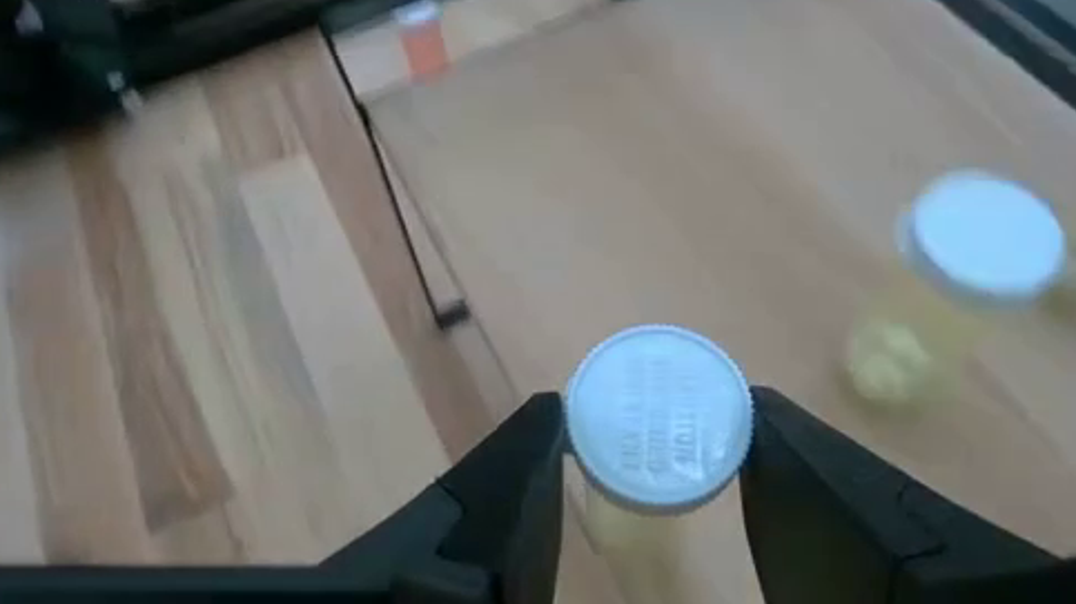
Question: Suppose the white cap at [660, 395] stays put and the pale yellow-green bottle at [981, 244] is blown away from it. Would the pale yellow-green bottle at [981, 244] drift to the right in the photo?
Answer: yes

Question: If a divider were set up midway between the pale yellow-green bottle at [981, 244] and the white cap at [660, 395], which compartment would the pale yellow-green bottle at [981, 244] end up in, from the camera's view: right or left?
Answer: right

